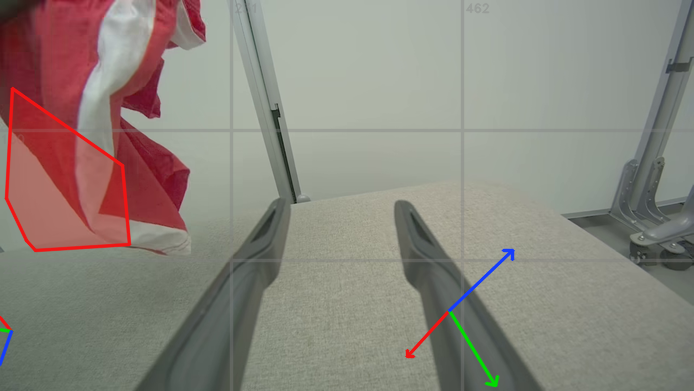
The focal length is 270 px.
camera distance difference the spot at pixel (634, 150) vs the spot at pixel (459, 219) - 39 centimetres
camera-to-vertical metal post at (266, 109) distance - 65 centimetres
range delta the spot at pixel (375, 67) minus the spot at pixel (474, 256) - 33 centimetres
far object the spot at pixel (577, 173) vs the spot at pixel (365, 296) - The spot at pixel (577, 173)
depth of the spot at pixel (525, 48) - 61 centimetres
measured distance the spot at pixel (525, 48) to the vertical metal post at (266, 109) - 63 centimetres
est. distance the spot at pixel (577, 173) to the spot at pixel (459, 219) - 68 centimetres
